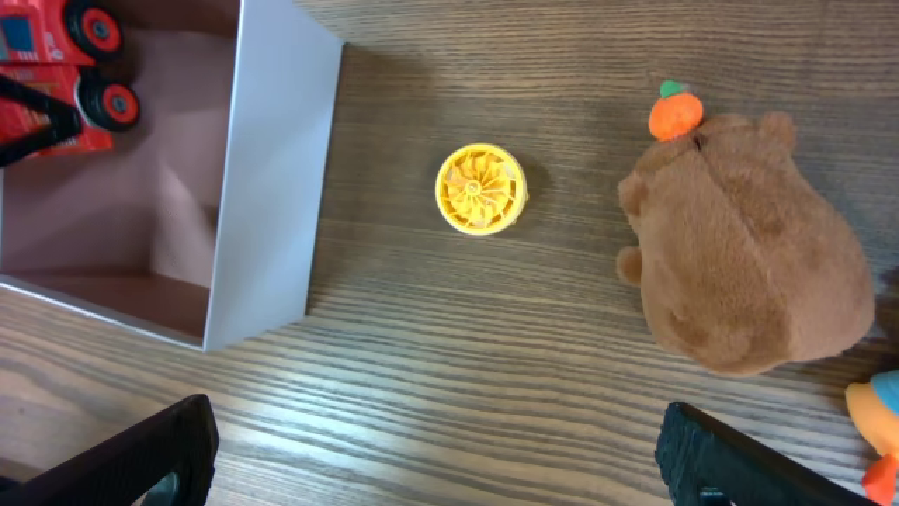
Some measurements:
Operator: With zero at the image's left edge, would a horizontal ruler reading at the red toy truck exceed one at the brown plush toy?
Robot: no
Operator: If this photo were flipped top to bottom, would the red toy truck appear to the left or right of the brown plush toy?
Robot: left
Operator: Pulled directly away from the camera, would the brown plush toy lead the way ahead of the red toy truck?
Robot: no
Operator: For a time-of-flight sensor at the lens, would the brown plush toy or the red toy truck return its echo earlier? Answer the red toy truck or the brown plush toy.
Robot: the brown plush toy
